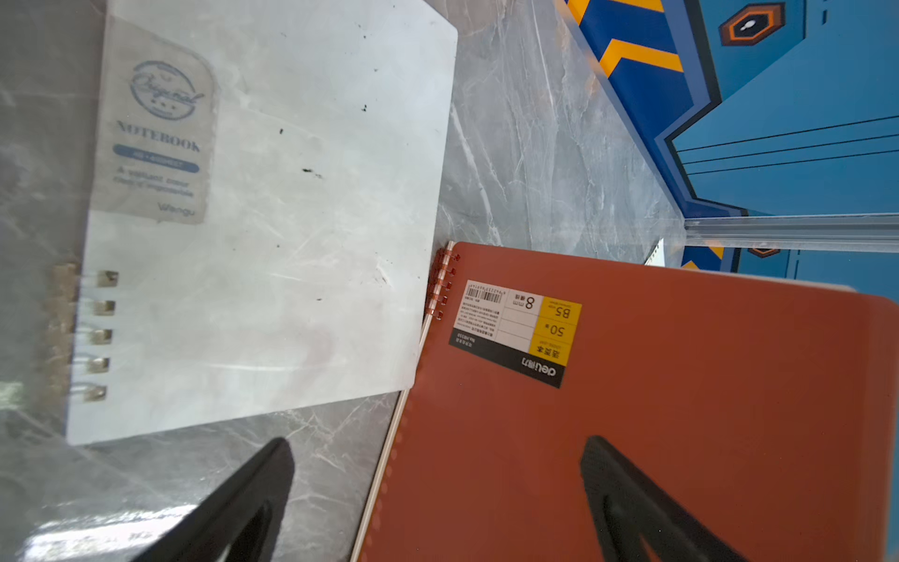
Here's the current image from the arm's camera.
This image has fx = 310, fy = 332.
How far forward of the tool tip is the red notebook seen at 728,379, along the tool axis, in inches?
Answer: 0.8in
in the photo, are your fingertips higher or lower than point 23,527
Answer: higher
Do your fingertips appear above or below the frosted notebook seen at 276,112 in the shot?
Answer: below
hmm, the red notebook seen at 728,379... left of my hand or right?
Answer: right
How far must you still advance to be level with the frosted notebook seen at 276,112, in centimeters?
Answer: 10.0cm
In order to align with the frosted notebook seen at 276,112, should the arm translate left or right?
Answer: left
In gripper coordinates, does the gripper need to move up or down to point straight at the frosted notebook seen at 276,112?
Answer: up
